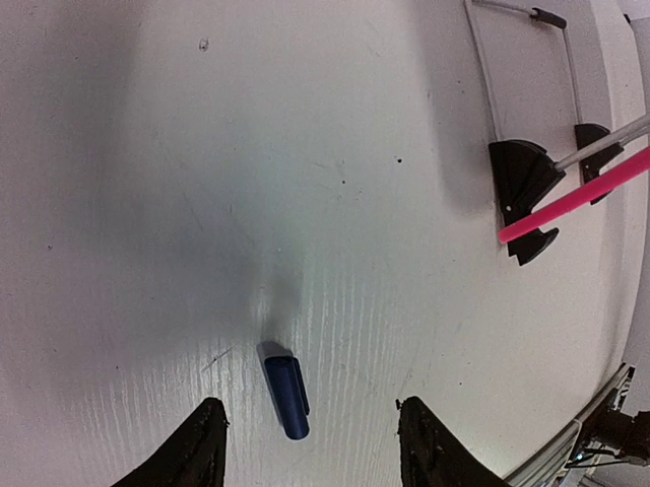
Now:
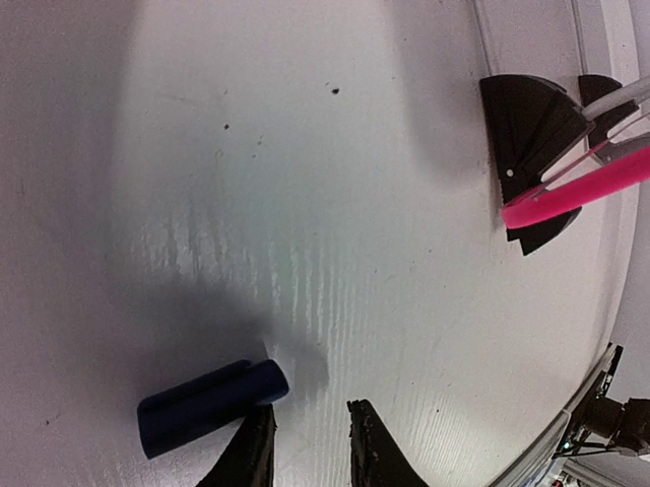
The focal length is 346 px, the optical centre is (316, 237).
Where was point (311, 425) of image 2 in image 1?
[376, 376]
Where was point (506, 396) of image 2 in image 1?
[515, 387]
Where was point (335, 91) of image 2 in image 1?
[399, 161]
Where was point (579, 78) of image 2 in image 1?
[575, 127]
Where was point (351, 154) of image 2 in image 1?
[408, 198]
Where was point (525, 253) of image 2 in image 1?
[520, 264]
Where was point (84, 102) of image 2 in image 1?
[268, 162]
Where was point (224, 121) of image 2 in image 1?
[342, 178]
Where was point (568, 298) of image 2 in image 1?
[569, 311]
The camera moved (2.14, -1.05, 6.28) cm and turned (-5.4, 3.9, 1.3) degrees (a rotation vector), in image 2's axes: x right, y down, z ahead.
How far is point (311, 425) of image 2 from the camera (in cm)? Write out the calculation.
Same point in image 1: (376, 376)
Lens distortion: too large to triangulate
Estimated depth ≈ 10.5 cm
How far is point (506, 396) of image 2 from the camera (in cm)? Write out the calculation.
Same point in image 1: (515, 387)
Lens distortion: too large to triangulate
Estimated depth ≈ 19.5 cm
